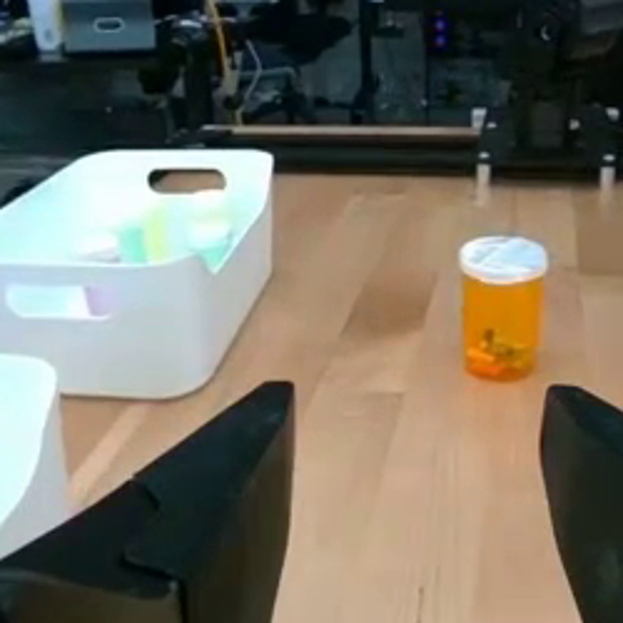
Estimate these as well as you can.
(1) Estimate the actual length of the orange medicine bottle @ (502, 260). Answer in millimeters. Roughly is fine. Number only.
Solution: 76
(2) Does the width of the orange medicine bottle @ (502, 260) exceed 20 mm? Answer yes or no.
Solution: Yes
